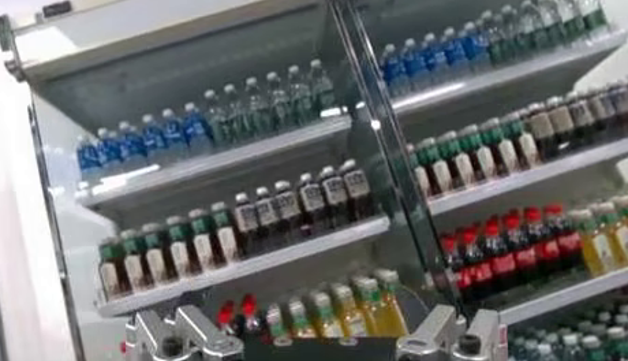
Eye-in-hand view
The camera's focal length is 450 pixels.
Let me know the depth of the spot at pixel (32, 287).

approximately 179.4 cm

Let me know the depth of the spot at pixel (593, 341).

approximately 131.3 cm

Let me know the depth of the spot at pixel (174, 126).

approximately 136.6 cm

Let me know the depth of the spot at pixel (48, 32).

approximately 124.0 cm

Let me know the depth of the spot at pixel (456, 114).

approximately 166.3 cm

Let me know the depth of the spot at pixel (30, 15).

approximately 123.3 cm

